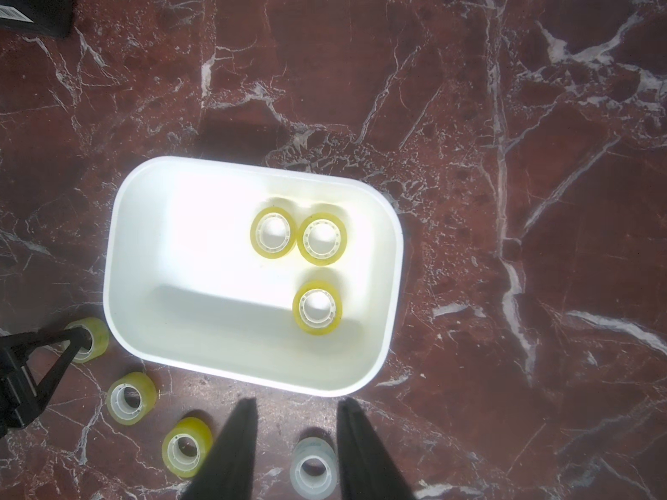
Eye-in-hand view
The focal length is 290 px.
Poking the yellow roll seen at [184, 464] so it moves toward the image's vertical centre line: right or left side?
left
To slip past the yellow roll without contact, should the gripper travel along the left or right part of the frame?
right
